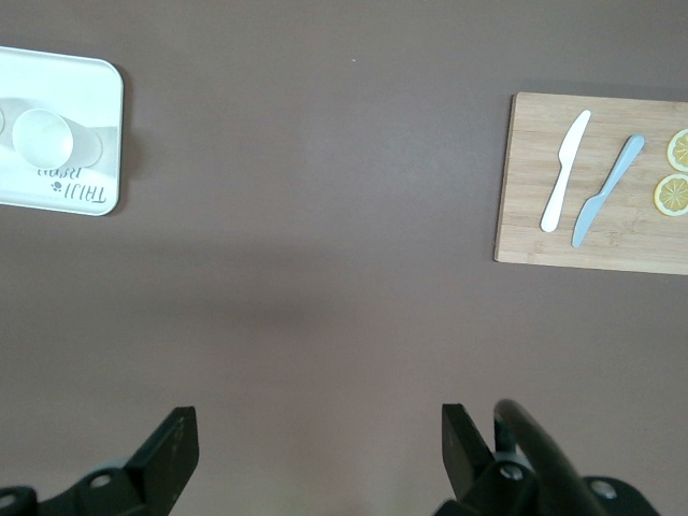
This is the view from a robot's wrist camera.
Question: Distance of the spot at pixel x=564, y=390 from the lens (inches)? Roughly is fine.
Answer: 25in.

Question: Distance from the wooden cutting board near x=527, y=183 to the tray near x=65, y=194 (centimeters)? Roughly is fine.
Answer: 68cm.

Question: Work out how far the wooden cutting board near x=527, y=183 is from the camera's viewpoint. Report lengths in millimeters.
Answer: 589mm.

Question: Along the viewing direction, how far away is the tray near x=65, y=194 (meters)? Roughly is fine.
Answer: 0.61m.

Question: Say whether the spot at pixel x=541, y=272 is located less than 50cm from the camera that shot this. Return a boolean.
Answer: False

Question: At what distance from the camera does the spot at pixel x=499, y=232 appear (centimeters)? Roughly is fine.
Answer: 60cm.

